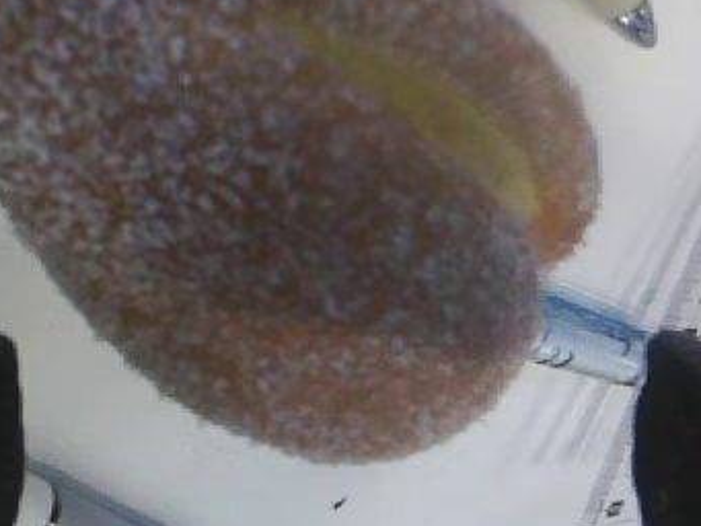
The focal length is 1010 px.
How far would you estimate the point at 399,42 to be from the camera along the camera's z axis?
98 mm

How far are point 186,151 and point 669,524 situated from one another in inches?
2.63

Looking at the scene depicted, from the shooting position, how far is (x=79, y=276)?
0.100 meters

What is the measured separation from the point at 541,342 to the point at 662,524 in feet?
0.336

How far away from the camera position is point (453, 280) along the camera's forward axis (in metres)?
0.110

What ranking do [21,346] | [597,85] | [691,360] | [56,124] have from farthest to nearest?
[597,85] → [21,346] → [691,360] → [56,124]

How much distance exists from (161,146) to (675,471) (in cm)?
6.5

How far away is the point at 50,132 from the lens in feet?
0.303

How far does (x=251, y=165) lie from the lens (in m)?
0.095

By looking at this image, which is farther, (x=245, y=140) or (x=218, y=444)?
(x=218, y=444)

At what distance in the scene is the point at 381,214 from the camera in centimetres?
10.1

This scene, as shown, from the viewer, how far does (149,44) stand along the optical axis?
0.301ft

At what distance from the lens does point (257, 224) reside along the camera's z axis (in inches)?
3.80

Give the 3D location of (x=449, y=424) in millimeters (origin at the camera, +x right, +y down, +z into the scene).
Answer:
(12, 19, 127)

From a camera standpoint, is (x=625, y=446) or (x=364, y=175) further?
(x=625, y=446)

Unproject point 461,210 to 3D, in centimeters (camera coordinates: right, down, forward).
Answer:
(1.2, -0.6, 10.7)

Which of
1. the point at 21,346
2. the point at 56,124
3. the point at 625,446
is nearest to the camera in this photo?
the point at 56,124

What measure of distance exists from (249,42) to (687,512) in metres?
0.066

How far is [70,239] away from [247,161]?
0.019 metres

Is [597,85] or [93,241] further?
[597,85]

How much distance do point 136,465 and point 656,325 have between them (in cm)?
12.7

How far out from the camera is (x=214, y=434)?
0.199m

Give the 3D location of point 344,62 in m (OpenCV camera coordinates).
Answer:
(-0.001, -0.019, 0.097)
